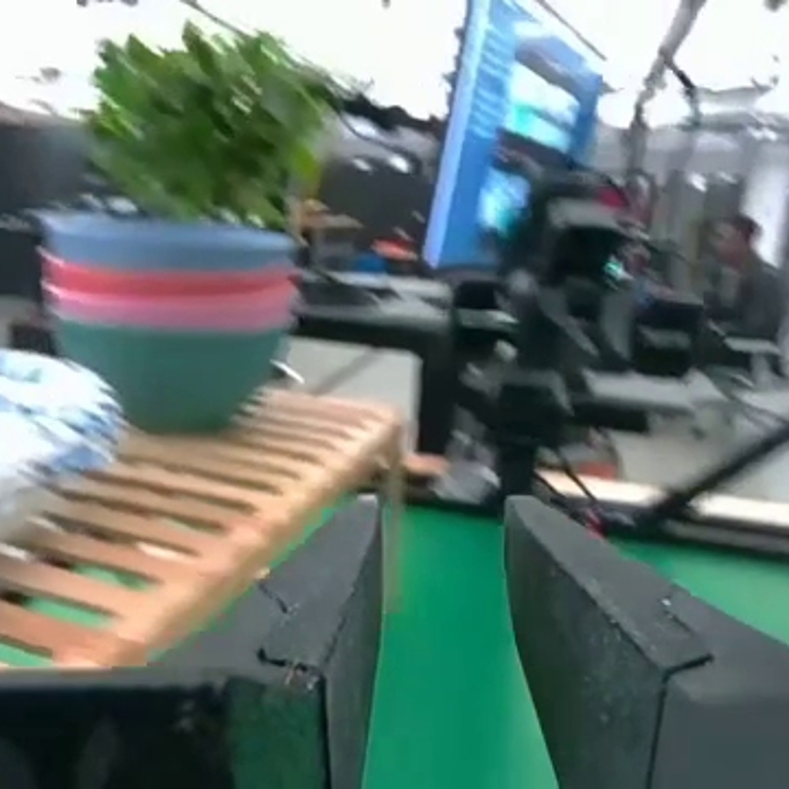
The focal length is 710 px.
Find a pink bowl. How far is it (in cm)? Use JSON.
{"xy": [255, 310], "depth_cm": 41.1}
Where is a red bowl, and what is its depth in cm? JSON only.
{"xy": [75, 277], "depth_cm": 38.6}
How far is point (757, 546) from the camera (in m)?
0.71
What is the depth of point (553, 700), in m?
0.09
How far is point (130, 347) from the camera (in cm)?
38.8
